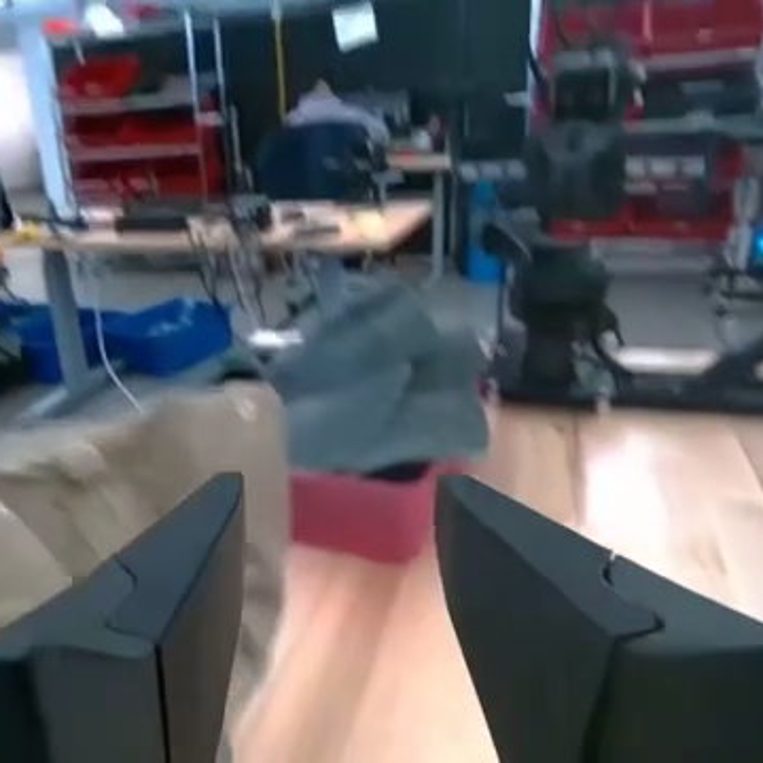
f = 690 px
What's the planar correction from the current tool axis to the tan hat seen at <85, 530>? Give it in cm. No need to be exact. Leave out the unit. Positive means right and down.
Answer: (-9, 9)
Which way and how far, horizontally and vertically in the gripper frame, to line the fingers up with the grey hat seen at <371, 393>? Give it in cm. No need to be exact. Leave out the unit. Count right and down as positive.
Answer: (6, 13)
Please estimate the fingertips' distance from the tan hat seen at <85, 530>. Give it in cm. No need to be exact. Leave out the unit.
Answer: 19
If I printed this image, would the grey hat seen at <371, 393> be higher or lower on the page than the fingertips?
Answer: higher
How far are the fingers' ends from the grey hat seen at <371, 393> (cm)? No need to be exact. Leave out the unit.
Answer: 44
